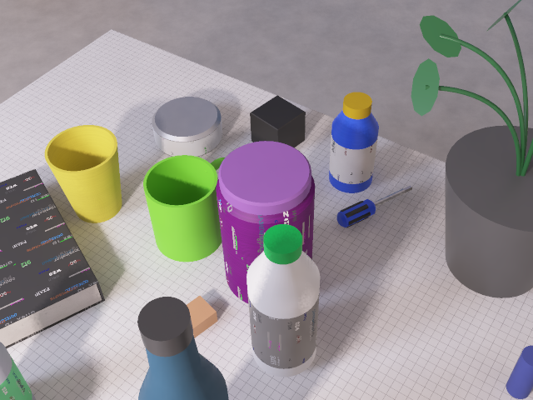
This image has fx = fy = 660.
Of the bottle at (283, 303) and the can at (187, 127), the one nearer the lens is the bottle.
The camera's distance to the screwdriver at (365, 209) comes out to 720 mm.
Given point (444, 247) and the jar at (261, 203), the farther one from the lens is point (444, 247).
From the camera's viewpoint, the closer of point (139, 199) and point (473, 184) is point (473, 184).
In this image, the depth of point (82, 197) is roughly 699 mm.
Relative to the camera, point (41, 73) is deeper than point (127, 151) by 1242 mm.
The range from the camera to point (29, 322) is 629 mm.
